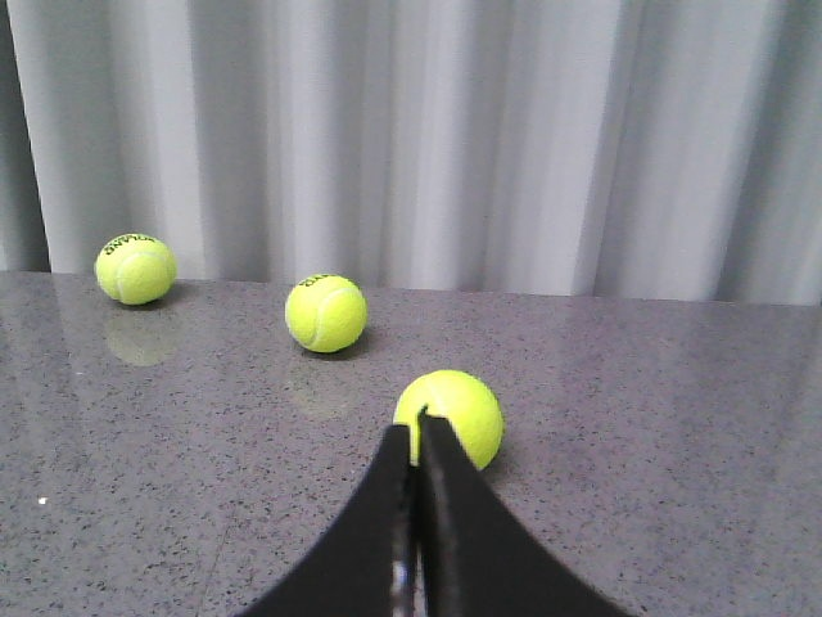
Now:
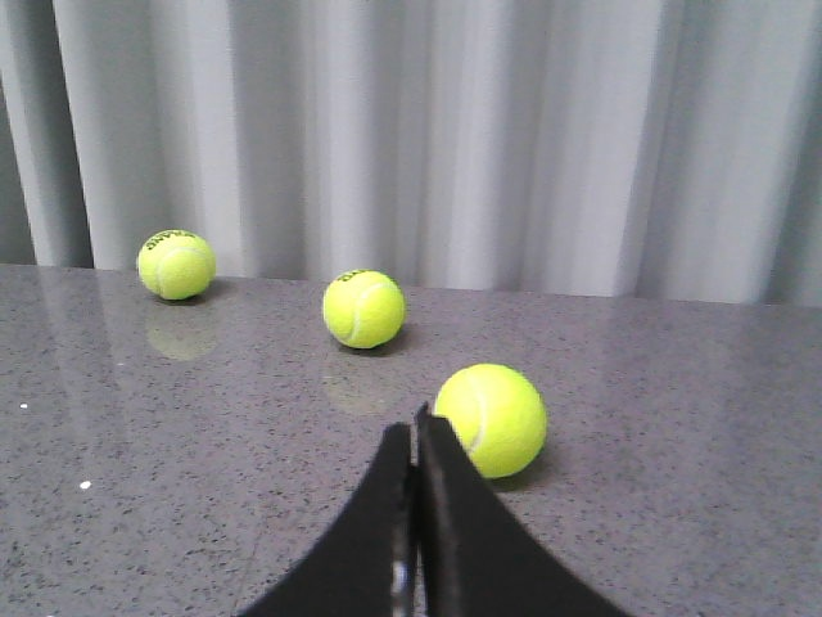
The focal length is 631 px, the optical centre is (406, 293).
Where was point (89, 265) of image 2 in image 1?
[45, 269]
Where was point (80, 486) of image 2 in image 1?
[38, 501]
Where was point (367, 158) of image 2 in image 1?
[329, 161]
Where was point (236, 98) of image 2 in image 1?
[194, 101]
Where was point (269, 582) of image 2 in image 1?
[229, 593]
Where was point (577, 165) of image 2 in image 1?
[535, 167]
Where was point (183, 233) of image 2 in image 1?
[142, 237]
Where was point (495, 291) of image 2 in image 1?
[456, 291]
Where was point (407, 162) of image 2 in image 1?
[369, 164]
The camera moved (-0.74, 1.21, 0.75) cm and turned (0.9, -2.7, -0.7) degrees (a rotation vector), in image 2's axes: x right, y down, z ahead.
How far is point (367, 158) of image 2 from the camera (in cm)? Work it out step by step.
Same point in image 1: (329, 161)
Lens distortion: small
Without the rotation = (329, 161) rotated by (-0.9, 2.7, 0.7) degrees = (361, 171)
Parallax in y = 171 - 158 = 13 px
Pixels from centre = 171 - 293 = -122 px
Depth = (focal length * move down - pixels from centre * move ahead) / parallax = (631 * 1.21 - (-122) * 0.75) / 13 = (763.51 - (-91.5)) / 13 = 855.01 / 13 = 65.8 cm
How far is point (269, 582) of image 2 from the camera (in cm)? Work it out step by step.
Same point in image 1: (229, 593)
Lens distortion: small
Without the rotation = (229, 593) rotated by (-0.9, 2.7, 0.7) degrees = (256, 599)
Parallax in y = 599 - 582 = 17 px
Pixels from centre = 599 - 293 = 306 px
Depth = (focal length * move down - pixels from centre * move ahead) / parallax = (631 * 1.21 - 306 * 0.75) / 17 = (763.51 - 229.5) / 17 = 534.01 / 17 = 31.4 cm
